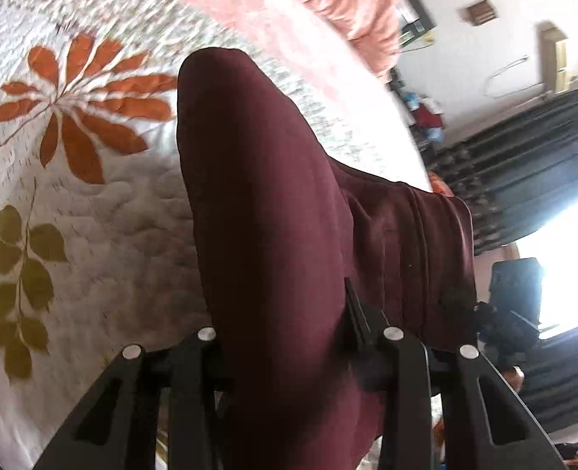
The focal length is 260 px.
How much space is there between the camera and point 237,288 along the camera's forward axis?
0.261 ft

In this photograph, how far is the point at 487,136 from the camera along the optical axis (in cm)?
205.7

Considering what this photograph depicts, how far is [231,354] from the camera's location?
76 millimetres

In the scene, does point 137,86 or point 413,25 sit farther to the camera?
point 413,25

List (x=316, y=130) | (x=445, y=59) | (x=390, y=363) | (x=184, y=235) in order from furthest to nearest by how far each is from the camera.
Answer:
(x=445, y=59)
(x=316, y=130)
(x=184, y=235)
(x=390, y=363)

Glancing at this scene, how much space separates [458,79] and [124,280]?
2665mm

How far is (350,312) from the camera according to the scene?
0.093m

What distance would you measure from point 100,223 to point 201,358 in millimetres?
107

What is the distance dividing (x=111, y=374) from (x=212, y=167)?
77 mm

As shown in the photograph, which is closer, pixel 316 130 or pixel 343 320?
pixel 343 320

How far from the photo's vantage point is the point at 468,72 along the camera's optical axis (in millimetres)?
1558

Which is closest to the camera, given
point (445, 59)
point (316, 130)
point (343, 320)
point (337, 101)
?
point (343, 320)

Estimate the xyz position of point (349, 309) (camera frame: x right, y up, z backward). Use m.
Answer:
(0.023, -0.029, -0.095)

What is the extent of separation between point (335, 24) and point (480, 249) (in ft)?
7.608

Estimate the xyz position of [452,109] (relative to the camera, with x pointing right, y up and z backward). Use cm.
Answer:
(165.3, 126.0, -201.5)

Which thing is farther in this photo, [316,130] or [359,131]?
[359,131]

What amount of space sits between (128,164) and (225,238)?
0.375 ft

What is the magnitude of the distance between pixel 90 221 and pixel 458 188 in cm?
293.3

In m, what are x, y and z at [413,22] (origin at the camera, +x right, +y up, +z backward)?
(0.869, 1.493, -1.198)

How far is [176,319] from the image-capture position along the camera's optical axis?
137 millimetres

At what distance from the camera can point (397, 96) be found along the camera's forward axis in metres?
1.564

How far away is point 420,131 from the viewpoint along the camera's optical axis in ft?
6.229

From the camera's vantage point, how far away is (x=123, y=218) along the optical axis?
132 millimetres
